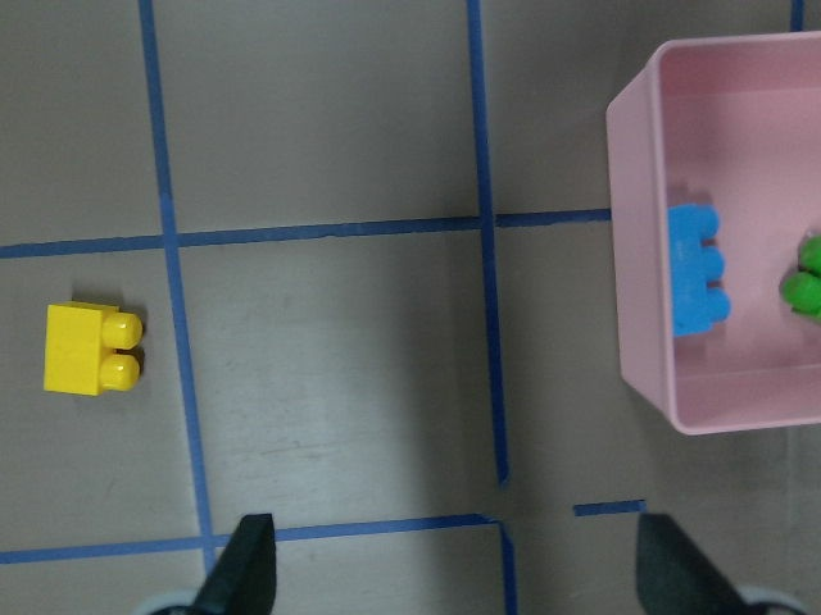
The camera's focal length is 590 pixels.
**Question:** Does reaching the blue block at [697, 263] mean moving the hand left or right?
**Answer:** Should be right.

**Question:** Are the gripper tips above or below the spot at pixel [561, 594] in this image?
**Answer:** The gripper tips appear above the spot at pixel [561, 594] in the image.

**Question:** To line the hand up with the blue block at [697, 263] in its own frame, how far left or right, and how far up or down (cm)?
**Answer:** You'd move 19.0 cm right and 6.0 cm up.

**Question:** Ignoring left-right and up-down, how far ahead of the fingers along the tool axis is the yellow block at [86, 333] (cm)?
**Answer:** Estimated 26.4 cm.

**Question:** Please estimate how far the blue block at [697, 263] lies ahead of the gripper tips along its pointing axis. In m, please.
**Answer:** About 0.280 m.

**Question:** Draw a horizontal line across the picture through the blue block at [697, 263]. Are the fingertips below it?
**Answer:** Yes.

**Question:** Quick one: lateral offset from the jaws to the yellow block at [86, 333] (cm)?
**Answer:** For the yellow block at [86, 333]: 24.8 cm left.

